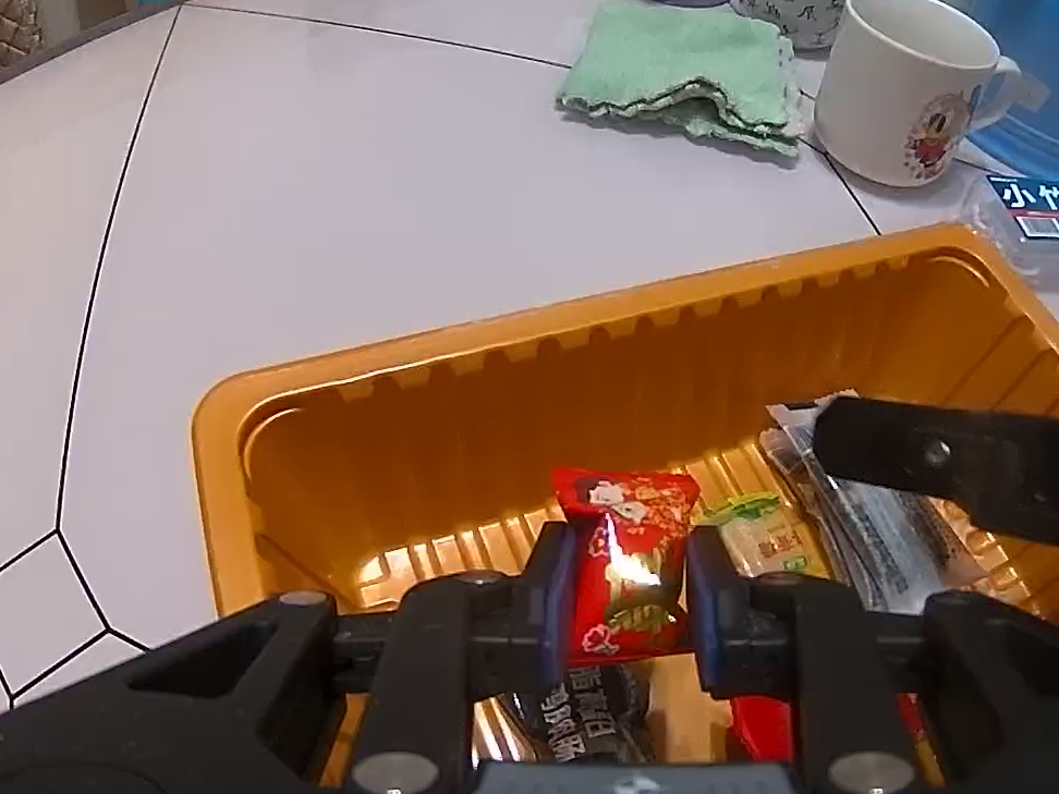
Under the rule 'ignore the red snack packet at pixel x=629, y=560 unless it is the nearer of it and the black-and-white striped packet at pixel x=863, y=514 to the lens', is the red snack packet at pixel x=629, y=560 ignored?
no
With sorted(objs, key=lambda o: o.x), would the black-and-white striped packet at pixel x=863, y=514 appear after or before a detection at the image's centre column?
after
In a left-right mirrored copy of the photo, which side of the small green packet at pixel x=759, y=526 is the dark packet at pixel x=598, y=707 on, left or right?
right
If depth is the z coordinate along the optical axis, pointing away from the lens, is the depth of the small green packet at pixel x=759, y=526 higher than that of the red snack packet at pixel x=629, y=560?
yes
